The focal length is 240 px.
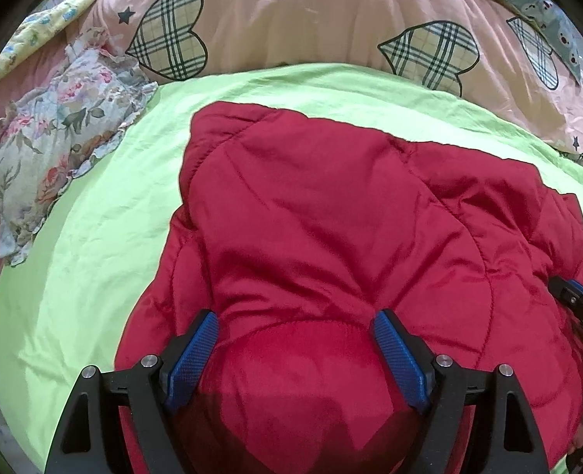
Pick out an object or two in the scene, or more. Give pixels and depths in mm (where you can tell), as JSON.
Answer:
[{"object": "green sheet", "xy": [98, 235], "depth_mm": 259}, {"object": "red quilted puffer jacket", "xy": [331, 216], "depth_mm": 131}, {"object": "floral pillow", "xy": [52, 138]}, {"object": "pink duvet", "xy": [311, 30]}]

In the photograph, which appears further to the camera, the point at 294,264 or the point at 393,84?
the point at 393,84

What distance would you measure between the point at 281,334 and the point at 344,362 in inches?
1.34

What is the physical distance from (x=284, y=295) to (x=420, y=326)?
0.256 ft

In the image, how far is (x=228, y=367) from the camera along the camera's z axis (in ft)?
0.329

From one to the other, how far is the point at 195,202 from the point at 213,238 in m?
0.027

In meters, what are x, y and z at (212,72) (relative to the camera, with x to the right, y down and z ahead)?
(-0.172, -0.361, 0.412)

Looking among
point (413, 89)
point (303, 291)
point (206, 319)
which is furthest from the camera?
point (413, 89)

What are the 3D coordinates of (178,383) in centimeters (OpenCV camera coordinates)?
(-3.8, 4.9, 6.3)

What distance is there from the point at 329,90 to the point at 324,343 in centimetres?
41.4

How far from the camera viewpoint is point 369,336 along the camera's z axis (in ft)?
0.360

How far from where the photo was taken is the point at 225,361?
10.3cm

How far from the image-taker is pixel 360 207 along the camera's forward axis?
133 millimetres

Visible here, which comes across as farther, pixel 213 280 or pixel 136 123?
pixel 136 123

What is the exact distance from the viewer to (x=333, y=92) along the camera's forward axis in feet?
1.214

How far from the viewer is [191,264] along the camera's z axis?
125mm

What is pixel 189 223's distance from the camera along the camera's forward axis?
0.140 m

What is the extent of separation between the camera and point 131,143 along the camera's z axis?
354 millimetres
